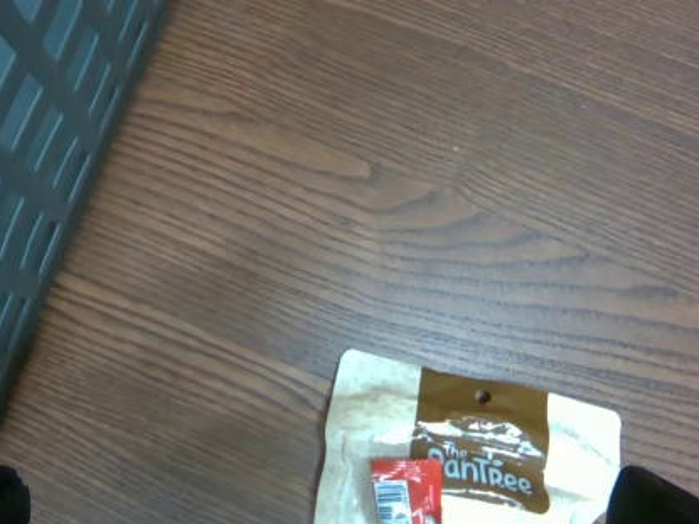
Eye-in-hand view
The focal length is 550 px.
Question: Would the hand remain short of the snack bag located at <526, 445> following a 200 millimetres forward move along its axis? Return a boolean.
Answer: False

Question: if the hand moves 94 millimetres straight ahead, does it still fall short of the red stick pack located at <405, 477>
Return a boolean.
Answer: True

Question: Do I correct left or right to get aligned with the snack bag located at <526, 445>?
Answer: Right

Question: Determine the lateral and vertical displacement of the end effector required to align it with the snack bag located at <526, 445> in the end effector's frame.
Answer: Right: 111 millimetres; down: 114 millimetres

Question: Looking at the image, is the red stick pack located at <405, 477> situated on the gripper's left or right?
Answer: Right

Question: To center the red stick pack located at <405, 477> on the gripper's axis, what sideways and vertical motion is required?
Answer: Right: 46 millimetres; down: 116 millimetres

